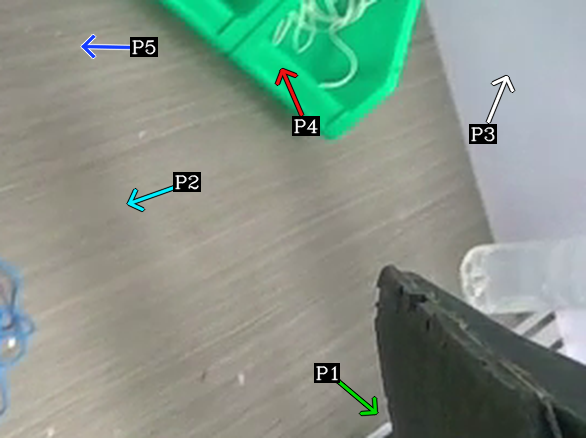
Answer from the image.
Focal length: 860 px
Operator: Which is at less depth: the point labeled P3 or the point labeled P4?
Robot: That would be the point labeled P4.
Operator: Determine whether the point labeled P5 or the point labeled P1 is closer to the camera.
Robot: Pretty sure it's the point labeled P5.
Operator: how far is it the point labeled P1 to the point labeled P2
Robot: Close to 28.9 cm.
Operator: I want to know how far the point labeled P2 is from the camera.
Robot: Approximately 58.5 cm.
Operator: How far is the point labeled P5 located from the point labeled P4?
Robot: roughly 15.2 cm
